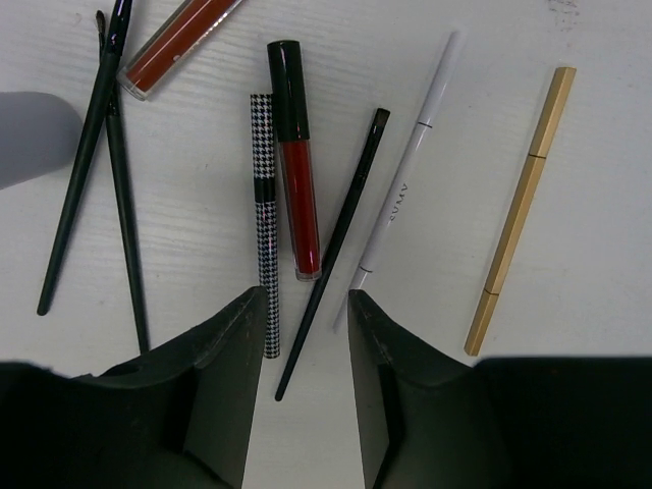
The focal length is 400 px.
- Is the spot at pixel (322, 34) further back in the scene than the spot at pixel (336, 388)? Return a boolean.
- false
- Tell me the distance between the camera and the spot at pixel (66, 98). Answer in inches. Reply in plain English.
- The depth of the spot at pixel (66, 98) is 6.2 inches.
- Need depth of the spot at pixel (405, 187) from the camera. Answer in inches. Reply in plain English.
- The scene depth at the spot at pixel (405, 187) is 7.5 inches.
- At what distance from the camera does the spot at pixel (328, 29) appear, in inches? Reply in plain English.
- The z-distance from the camera to the spot at pixel (328, 29) is 6.4 inches.
